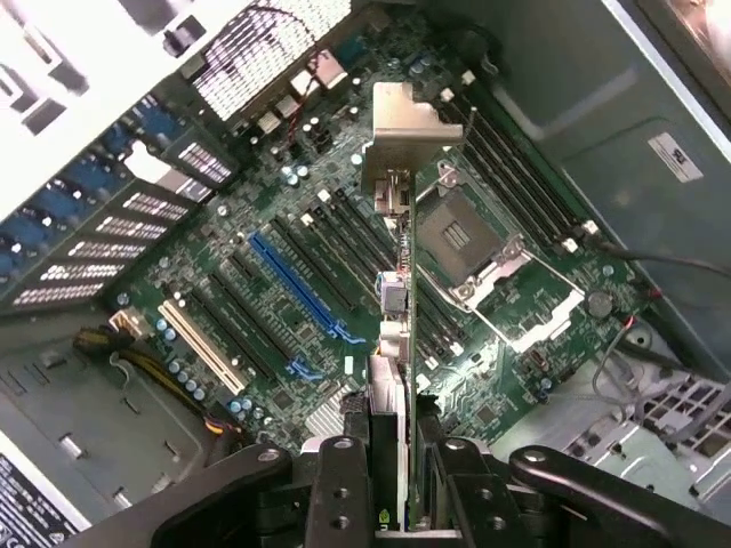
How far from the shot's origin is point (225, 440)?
28.6 centimetres

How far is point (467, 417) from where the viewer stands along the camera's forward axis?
0.347 metres

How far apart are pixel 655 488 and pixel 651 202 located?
0.583 ft

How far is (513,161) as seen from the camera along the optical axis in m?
0.339

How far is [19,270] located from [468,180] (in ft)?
0.946

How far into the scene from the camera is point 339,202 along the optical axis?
0.335m

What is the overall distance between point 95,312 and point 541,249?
1.103 feet

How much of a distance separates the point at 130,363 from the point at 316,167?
193 mm

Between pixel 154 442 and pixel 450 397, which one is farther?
pixel 450 397

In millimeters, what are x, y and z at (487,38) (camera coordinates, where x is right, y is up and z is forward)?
(83, 163, 301)

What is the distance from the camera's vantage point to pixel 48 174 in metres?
0.186

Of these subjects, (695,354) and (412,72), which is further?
(695,354)

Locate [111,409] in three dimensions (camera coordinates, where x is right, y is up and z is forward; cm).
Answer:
(-15.1, -7.7, 26.5)

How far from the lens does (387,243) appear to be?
0.340 m

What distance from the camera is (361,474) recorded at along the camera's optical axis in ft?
0.301

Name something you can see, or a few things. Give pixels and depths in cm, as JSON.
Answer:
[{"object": "processor socket", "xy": [475, 235], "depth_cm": 34.1}, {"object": "gpu", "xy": [394, 341], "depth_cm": 15.4}]

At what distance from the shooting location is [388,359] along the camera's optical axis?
158 millimetres

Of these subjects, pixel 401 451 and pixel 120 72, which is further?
pixel 120 72
